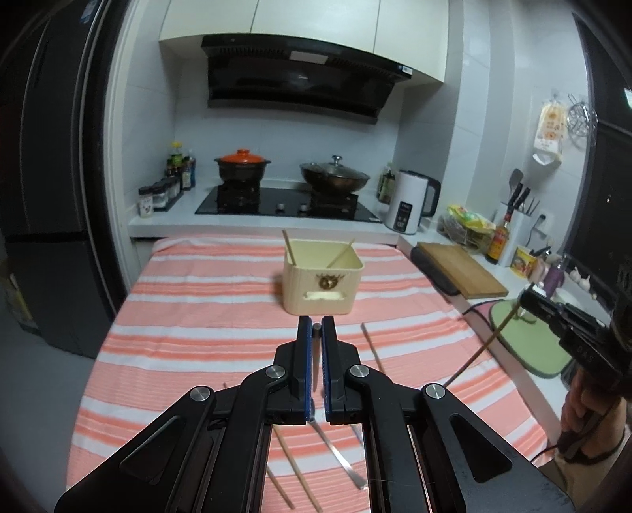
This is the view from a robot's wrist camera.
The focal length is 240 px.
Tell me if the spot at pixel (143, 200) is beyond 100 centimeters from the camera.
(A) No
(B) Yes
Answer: (A)
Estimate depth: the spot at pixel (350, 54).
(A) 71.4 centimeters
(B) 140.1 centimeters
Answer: (A)
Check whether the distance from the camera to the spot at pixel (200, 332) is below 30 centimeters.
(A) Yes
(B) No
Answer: (B)
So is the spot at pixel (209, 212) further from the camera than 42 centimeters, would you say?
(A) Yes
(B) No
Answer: (A)
